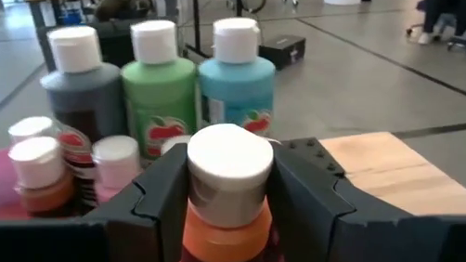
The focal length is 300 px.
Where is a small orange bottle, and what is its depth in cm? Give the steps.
Position in the image: (230, 154)
Opposite edges: (190, 198), (265, 204)
Size in pixels = √((265 - 190)² + (204 - 198)²) = 75 px
Real size ≈ 2.3 cm
Depth = focal length × real size / size in pixels = 300 × 2.3 / 75 = 9.2 cm
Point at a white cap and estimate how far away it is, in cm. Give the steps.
Position in the image: (73, 42)
Opposite edges: (53, 55), (99, 43)
Size in pixels = √((99 - 53)² + (55 - 43)²) = 48 px
Real size ≈ 2.8 cm
Depth = focal length × real size / size in pixels = 300 × 2.8 / 48 = 17.5 cm
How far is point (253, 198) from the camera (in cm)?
8.7
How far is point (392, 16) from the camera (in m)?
4.52
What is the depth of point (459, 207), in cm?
24.8
